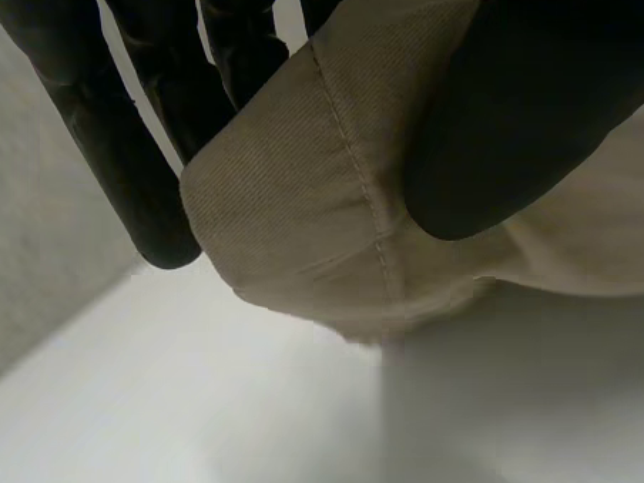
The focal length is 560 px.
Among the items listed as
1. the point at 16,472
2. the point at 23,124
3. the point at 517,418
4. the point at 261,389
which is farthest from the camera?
the point at 23,124

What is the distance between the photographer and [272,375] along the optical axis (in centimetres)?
35.0

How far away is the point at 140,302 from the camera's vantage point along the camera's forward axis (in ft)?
1.852

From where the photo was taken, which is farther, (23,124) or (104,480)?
(23,124)

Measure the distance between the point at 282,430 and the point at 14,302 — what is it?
0.426m

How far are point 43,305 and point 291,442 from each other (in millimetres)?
430

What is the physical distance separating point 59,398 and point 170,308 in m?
0.125

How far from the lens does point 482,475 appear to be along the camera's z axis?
0.737ft

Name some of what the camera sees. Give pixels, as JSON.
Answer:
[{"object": "garment", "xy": [299, 197]}]

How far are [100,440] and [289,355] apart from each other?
16.3 cm

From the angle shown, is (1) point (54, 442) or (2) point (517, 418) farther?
(1) point (54, 442)

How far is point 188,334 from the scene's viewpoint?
17.84 inches

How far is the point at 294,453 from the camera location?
0.948ft

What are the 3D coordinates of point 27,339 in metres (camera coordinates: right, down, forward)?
(-0.324, 0.109, 0.607)

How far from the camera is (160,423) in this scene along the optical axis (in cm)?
37.7

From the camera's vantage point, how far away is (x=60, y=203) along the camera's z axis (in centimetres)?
60.4

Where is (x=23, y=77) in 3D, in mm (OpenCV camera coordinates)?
(-306, -168, 571)

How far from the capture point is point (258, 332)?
1.302 ft
